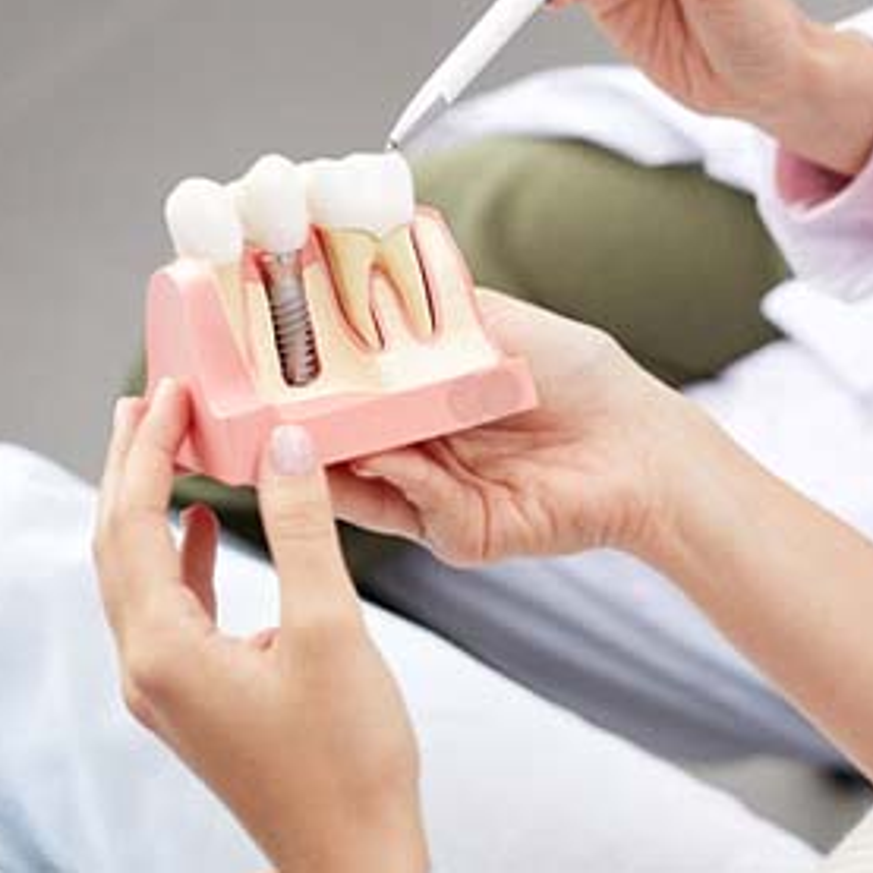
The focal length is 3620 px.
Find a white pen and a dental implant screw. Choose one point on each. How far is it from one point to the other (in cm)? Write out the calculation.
White pen: pixel (518, 1), depth ≈ 93.1 cm
Dental implant screw: pixel (291, 316), depth ≈ 89.8 cm
Gap across the image ≈ 9.8 cm
Depth gap = 93.1 − 89.8 = 3.3 cm
Distance = √(gap across the image² + depth gap²) = √(9.8² + 3.3²) = 10.3 cm
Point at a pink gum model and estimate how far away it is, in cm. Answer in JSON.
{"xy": [323, 414], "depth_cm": 88.1}
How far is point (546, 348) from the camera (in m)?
0.936
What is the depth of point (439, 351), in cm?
90.5
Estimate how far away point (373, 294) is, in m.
0.916
